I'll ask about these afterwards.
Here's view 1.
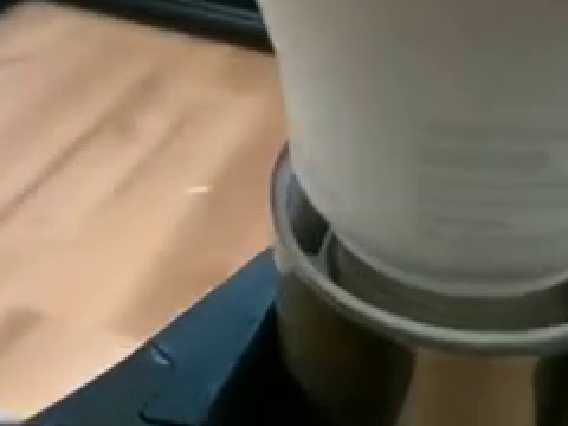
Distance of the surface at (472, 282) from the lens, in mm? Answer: 69 millimetres
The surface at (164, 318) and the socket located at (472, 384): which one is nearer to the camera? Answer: the socket located at (472, 384)
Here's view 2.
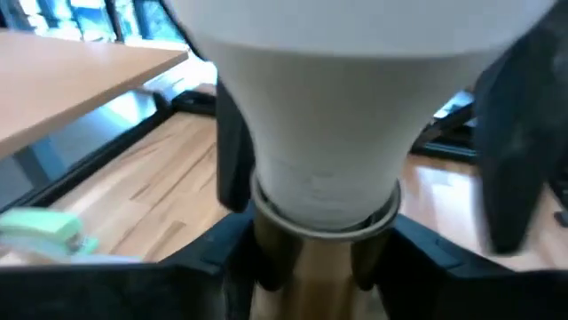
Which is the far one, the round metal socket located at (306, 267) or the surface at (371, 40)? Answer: the round metal socket located at (306, 267)
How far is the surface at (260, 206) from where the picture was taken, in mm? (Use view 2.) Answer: 72 millimetres
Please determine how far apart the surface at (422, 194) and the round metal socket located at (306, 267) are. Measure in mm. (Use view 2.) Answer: 448 millimetres
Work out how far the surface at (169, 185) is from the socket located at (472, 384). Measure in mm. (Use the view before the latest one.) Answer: 433 millimetres
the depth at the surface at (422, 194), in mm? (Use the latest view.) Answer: 465 millimetres
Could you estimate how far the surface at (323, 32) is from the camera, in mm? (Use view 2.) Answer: 39 millimetres
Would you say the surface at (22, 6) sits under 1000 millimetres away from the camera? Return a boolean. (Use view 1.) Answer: true
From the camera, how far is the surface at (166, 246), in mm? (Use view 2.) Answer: 367 millimetres
